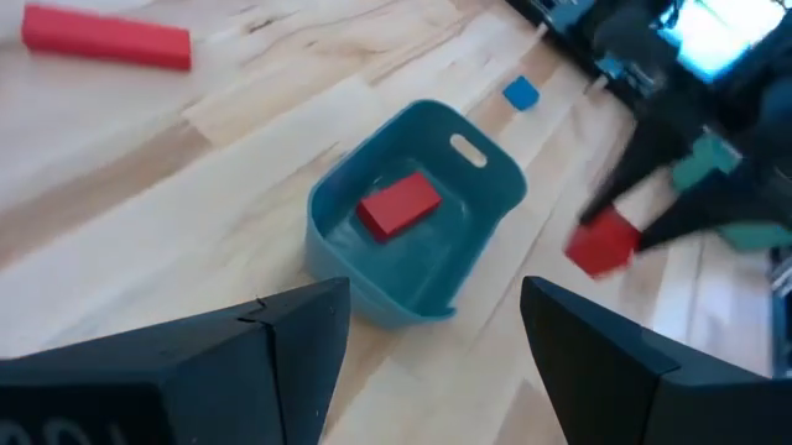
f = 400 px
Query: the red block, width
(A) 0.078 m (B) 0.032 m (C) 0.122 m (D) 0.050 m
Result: (B)
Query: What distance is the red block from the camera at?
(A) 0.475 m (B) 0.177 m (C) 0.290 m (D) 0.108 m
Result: (C)
